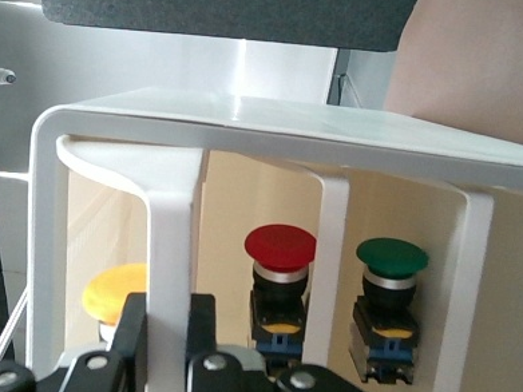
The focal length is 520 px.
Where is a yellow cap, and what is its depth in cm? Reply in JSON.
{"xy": [105, 295], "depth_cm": 24.2}
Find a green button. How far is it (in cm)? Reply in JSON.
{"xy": [389, 257], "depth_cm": 29.7}
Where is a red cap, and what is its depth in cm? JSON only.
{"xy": [282, 248], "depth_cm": 27.7}
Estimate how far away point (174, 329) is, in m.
0.15
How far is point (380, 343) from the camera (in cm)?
29.2
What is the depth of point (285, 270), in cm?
26.2
